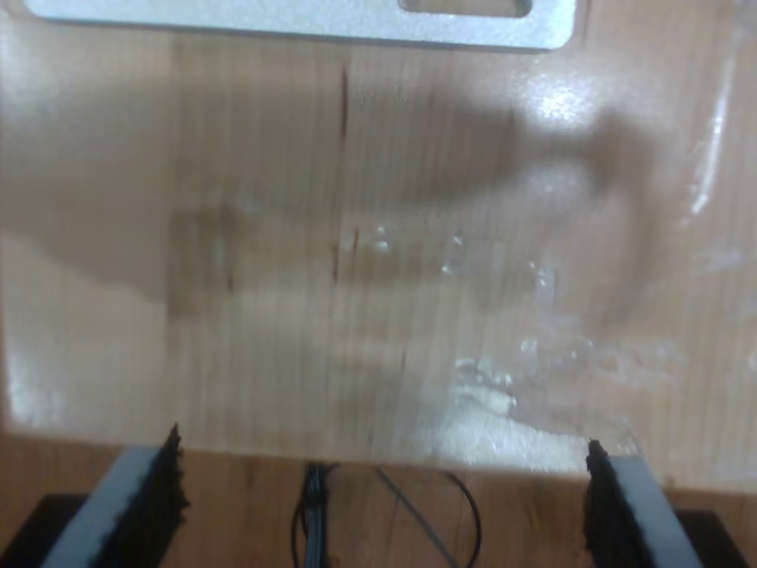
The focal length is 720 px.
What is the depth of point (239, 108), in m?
0.18
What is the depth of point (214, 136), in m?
0.18
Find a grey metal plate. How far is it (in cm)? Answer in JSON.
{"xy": [545, 28], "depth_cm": 17.4}
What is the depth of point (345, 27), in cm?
17.4
